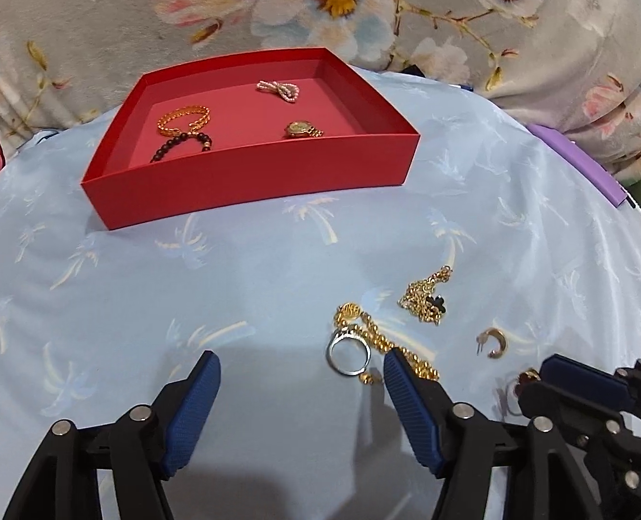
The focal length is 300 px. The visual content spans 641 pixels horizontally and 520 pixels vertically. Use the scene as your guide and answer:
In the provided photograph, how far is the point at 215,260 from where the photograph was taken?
0.167 m

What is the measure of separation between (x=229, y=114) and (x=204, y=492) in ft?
1.068

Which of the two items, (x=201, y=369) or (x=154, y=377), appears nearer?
(x=201, y=369)

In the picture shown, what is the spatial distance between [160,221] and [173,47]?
34.1cm

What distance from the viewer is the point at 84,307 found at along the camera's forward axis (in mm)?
134

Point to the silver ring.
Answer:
(348, 356)

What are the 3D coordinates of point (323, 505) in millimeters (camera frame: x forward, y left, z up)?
(85, -3, -94)

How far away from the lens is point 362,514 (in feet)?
0.270

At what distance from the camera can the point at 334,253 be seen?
17.7 centimetres

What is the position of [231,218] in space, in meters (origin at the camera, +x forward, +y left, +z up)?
(0.193, 0.060, 0.029)

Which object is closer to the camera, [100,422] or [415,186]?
[100,422]

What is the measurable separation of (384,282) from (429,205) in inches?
3.70

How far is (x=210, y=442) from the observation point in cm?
9.9

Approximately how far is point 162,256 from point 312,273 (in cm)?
9.4

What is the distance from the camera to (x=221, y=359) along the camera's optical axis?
0.413 ft

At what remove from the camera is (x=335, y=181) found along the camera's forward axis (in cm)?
21.2

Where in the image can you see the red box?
(250, 173)

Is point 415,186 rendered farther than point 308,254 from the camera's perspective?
Yes

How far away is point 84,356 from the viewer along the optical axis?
0.374ft
